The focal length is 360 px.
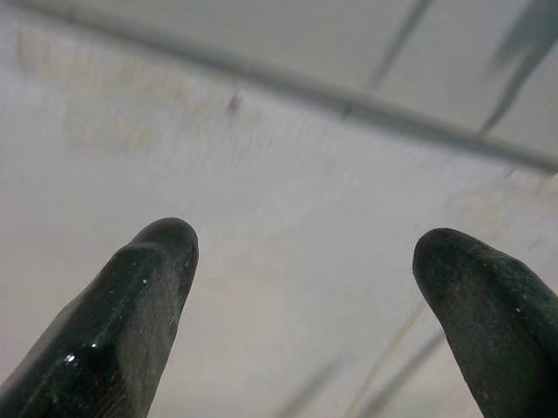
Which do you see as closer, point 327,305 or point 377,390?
point 327,305

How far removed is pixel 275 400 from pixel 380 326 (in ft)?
0.40

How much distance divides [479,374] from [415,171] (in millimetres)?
140

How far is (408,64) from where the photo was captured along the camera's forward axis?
16.0 centimetres

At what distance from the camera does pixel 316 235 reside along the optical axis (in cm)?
21.5

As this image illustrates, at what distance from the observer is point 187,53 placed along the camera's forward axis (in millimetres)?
146

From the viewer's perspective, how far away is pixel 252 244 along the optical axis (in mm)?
210

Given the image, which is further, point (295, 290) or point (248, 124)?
point (295, 290)

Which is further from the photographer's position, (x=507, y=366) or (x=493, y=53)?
(x=493, y=53)

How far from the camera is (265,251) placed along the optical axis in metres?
0.21

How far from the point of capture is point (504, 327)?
0.07 metres

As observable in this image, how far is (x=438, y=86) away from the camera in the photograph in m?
0.17

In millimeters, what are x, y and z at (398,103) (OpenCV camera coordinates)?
(55, -51, 172)

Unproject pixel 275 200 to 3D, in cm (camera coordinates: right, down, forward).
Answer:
(-0.5, -0.4, 19.6)

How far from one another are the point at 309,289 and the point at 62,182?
15.9 cm

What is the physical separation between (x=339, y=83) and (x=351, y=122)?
0.071 feet

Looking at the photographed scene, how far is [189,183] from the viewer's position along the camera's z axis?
0.18m

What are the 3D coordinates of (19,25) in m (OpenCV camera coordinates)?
(-0.100, -0.069, 0.132)

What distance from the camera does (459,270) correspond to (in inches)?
3.22

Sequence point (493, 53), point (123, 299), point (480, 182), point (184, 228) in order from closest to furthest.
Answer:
point (123, 299), point (184, 228), point (493, 53), point (480, 182)

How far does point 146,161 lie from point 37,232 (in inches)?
2.86

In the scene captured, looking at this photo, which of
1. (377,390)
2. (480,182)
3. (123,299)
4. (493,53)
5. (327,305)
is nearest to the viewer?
(123,299)

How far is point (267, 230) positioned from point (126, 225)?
0.08m
